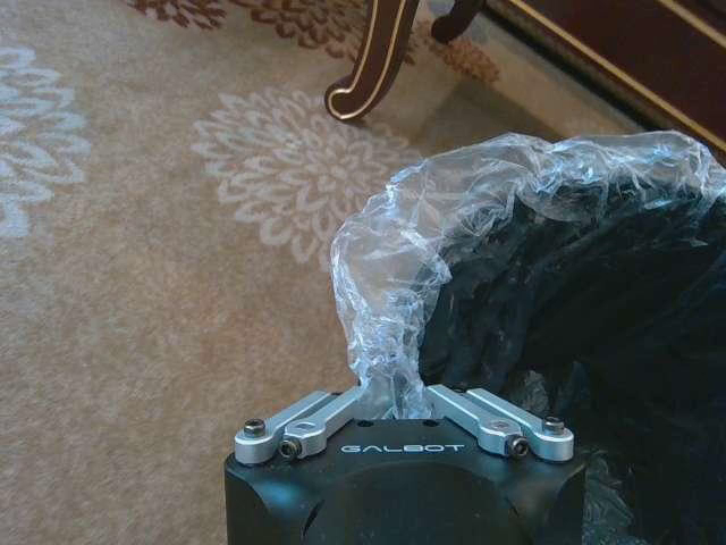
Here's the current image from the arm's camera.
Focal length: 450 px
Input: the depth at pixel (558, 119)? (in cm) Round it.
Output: 139 centimetres or so.
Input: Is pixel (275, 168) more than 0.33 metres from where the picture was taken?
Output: Yes.
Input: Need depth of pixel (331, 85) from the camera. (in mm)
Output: The depth is 837 millimetres.
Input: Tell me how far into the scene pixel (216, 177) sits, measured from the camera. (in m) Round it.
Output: I'd say 0.63 metres.
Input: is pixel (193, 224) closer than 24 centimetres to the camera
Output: No.
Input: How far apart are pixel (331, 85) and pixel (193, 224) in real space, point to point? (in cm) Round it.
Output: They're about 43 centimetres apart.
